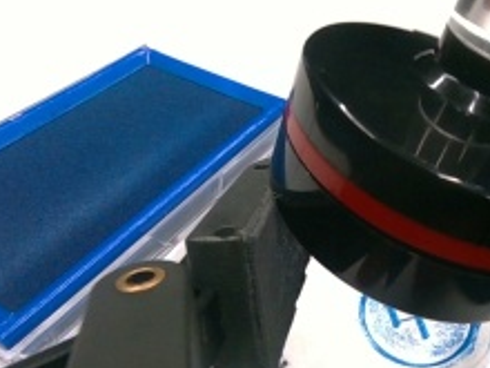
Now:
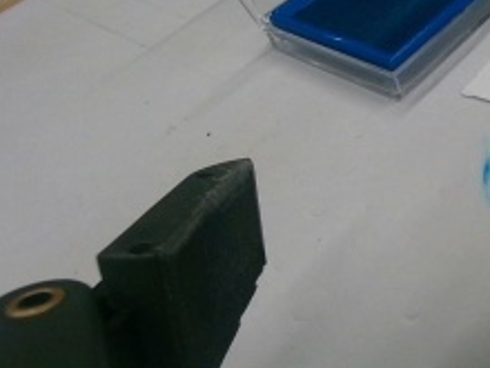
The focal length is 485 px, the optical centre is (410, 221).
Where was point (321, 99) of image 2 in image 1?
out of view
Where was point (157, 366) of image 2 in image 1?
on the gripper
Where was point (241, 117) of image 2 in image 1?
out of view
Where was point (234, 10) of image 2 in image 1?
out of view
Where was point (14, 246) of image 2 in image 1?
out of view
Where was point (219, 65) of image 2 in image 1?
out of view
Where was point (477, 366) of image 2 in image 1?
out of view
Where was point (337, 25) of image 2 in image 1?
out of view
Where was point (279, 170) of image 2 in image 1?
out of view
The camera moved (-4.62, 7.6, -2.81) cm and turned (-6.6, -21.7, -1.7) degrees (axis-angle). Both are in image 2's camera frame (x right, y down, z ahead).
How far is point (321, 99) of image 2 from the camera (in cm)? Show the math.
Match in image 1: out of view, so can't triangulate
Depth by eye ≈ 21.4 cm
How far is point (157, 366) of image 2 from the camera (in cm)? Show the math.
Match in image 1: it moves with the camera, so can't triangulate
Depth by eye ≈ 7.4 cm
